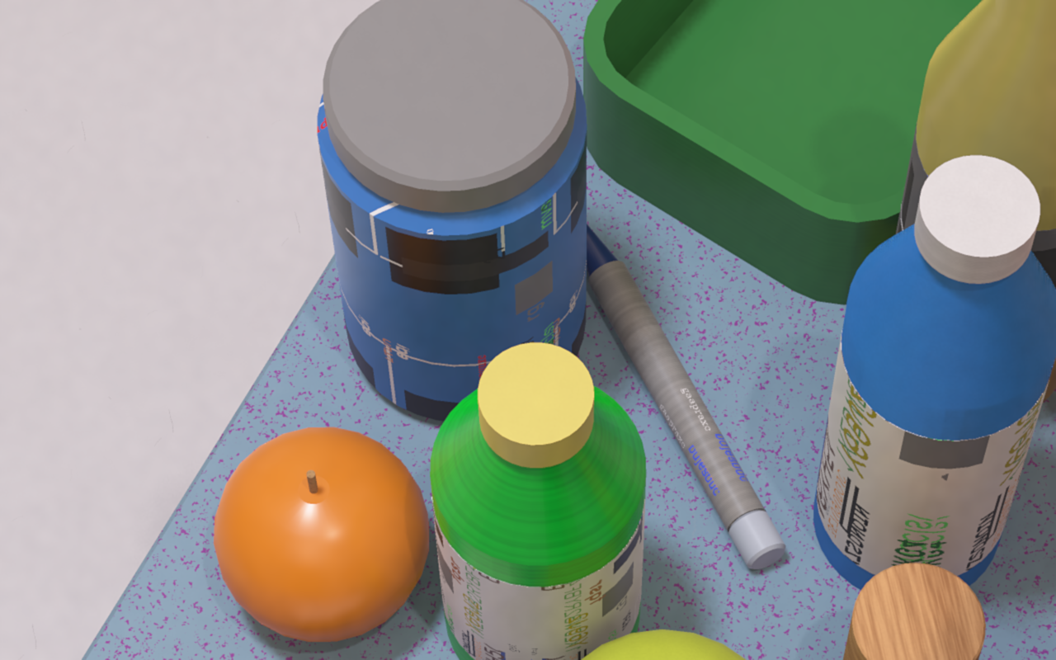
Let me know the depth of the bottle seen at (938, 380). Answer in centimeters. Roughly is fine. Don't use digits.
Seventy-three centimetres
Check whether the distance from the camera to the surface at (709, 150) exceeds 36 centimetres.
Yes
Give the depth of the jar seen at (454, 191) relative to the camera. Answer in centimeters. Roughly is fine. Don't use digits.
Seventy-six centimetres
Say the depth of the surface at (662, 122). Answer in centimeters. Roughly is fine. Don't use digits.
Eighty-seven centimetres
distance camera the marker seen at (682, 407)
Answer in centimeters. Roughly is fine. Don't use digits.
Eighty-six centimetres
Depth estimate for the surface at (502, 360), please. Answer in centimeters. Roughly is fine. Don't use digits.
Seventy-three centimetres
